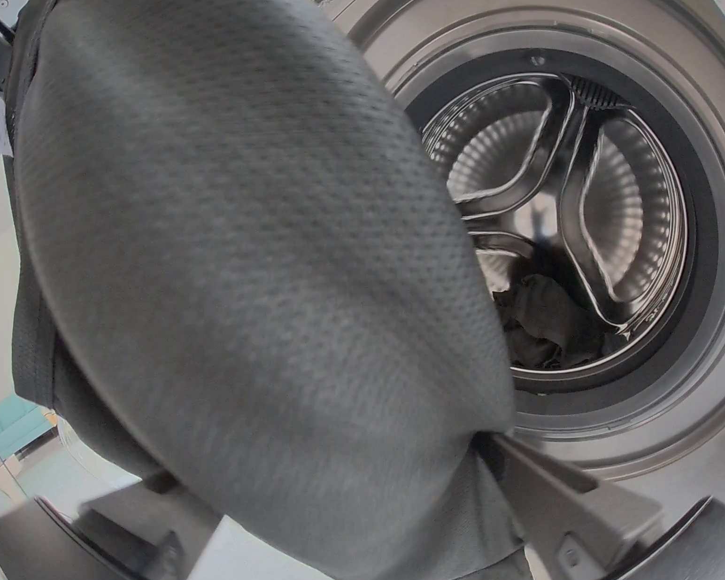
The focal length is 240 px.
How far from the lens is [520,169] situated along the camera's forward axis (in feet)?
1.093

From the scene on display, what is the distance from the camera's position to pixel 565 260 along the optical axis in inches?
12.74

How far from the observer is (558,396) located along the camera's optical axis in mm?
183

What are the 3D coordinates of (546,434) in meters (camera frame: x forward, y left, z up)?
(0.165, -0.168, -0.129)

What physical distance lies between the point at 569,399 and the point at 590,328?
0.094m

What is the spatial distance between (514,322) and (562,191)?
23.0 cm

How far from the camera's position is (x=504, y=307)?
30.0 centimetres

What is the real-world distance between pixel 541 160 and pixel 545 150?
0.059 ft

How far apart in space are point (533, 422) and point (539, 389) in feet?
0.145

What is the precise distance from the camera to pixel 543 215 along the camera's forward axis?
0.331 m

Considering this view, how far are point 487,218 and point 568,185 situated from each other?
0.149 m

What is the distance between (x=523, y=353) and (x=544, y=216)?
234 mm

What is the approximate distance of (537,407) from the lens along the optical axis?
0.603 feet

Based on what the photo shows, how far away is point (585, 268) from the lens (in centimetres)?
30.9

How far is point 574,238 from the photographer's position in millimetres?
307

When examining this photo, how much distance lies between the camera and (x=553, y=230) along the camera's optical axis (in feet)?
1.066

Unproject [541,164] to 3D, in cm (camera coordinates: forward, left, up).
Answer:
(30.8, -27.9, 20.3)

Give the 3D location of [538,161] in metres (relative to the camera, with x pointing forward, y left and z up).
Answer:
(0.309, -0.276, 0.207)
